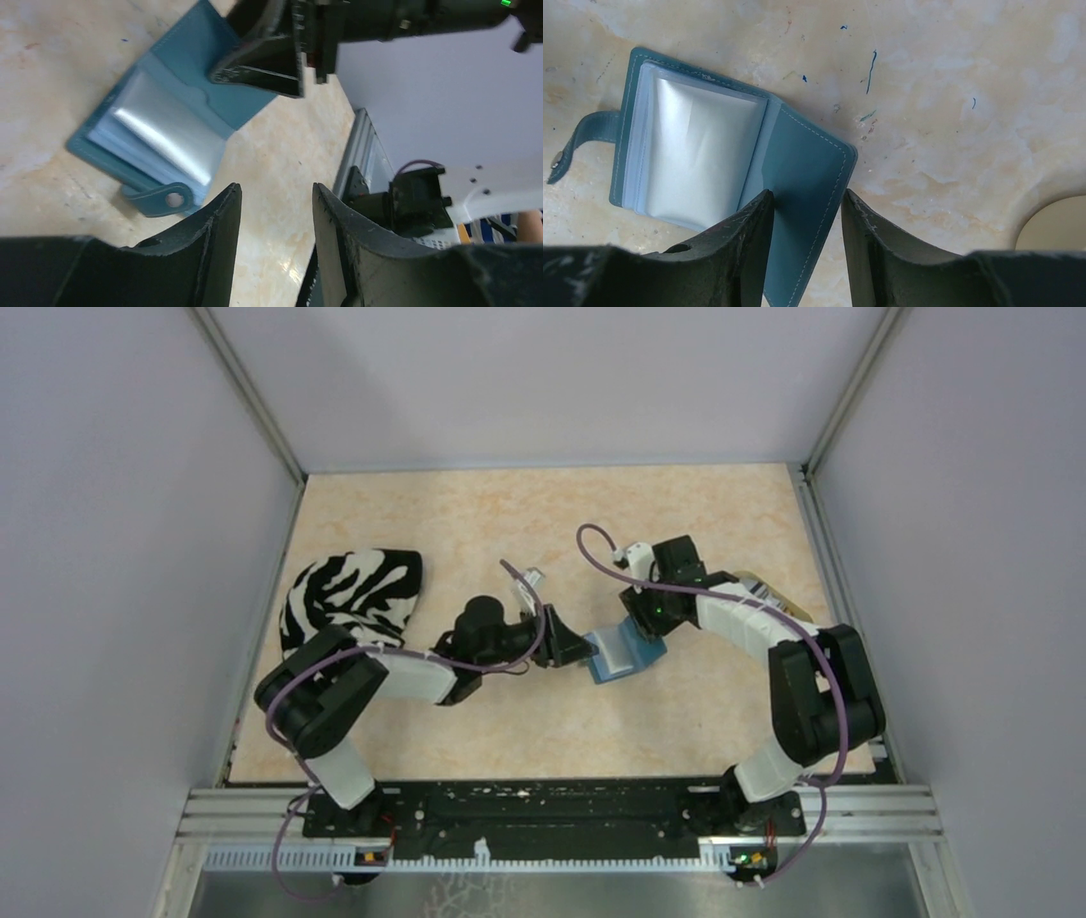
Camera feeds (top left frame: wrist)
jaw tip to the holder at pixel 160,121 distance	0.11 m
